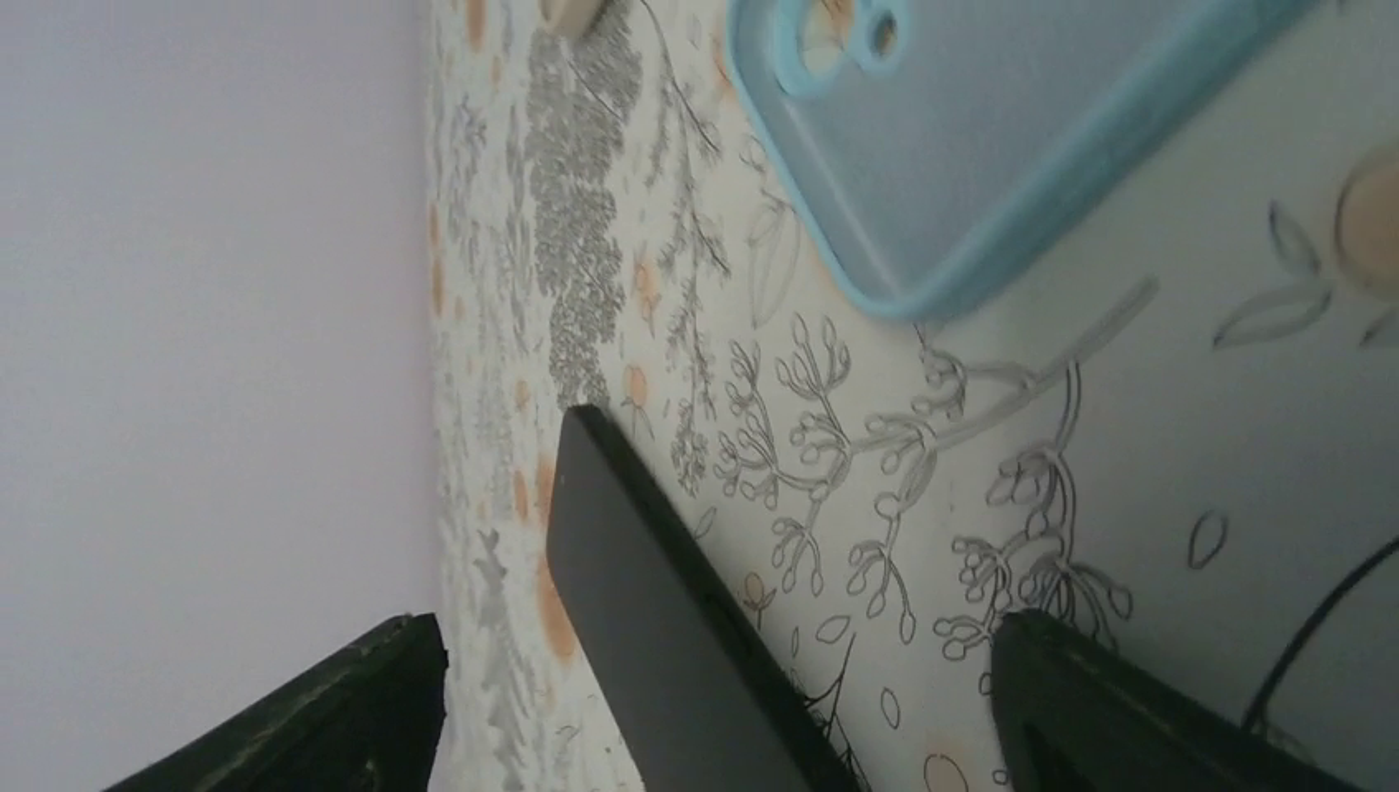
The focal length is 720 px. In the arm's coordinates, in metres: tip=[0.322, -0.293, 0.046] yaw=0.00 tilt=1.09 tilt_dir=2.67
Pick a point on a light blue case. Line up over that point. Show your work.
Light blue case: pixel (989, 108)
Going straight down, the gripper lands at: (918, 604)
Error right in the picture ≈ 0.016 m
Error up in the picture ≈ 0.072 m
Picture right, in the arm's axes = (cos(yaw), sin(yaw)) = (cos(0.00), sin(0.00)) = (1.000, 0.000)
Picture up, in the arm's axes = (-sin(yaw), cos(yaw)) = (0.000, 1.000)
Move = error right × picture right + error up × picture up = 0.016 × (1.000, 0.000) + 0.072 × (0.000, 1.000) = (0.016, 0.072) m
Target = tip + move = (0.322, -0.293) + (0.016, 0.072) = (0.338, -0.221) m
Length of the move = √(0.016² + 0.072²) = 0.074 m
Already lined up (within 0.02 m)? 0.074 ≥ 0.02, so no
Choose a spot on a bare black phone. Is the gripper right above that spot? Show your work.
Bare black phone: pixel (716, 725)
Going straight down, the gripper lands at: (918, 604)
Error right in the picture ≈ -0.051 m
Error up in the picture ≈ -0.039 m
Picture right, in the arm's axes = (cos(yaw), sin(yaw)) = (cos(0.00), sin(0.00)) = (1.000, 0.000)
Picture up, in the arm's axes = (-sin(yaw), cos(yaw)) = (0.000, 1.000)
Move = error right × picture right + error up × picture up = -0.051 × (1.000, 0.000) + (-0.039) × (0.000, 1.000) = (-0.051, -0.039) m
Target = tip + move = (0.322, -0.293) + (-0.051, -0.039) = (0.271, -0.332) m
Length of the move = √((-0.051)² + (-0.039)²) = 0.064 m
Lined up (within 0.02 m)? 0.064 ≥ 0.02, so no
